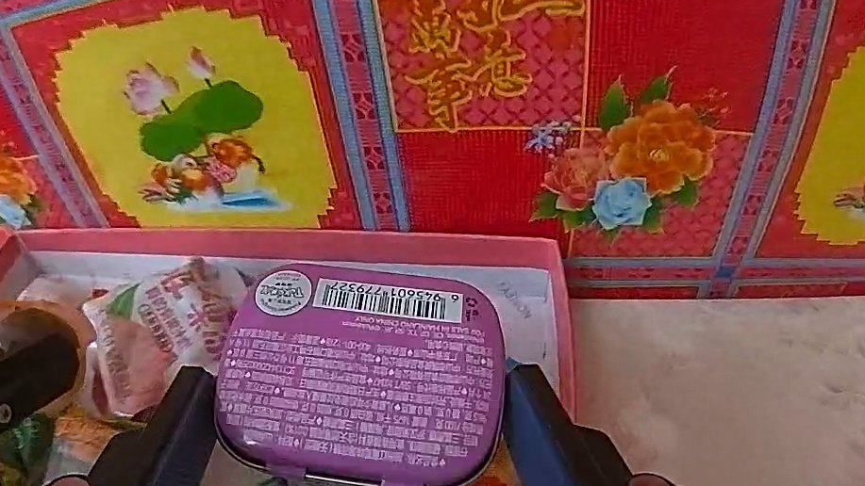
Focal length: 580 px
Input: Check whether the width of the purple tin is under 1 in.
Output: No
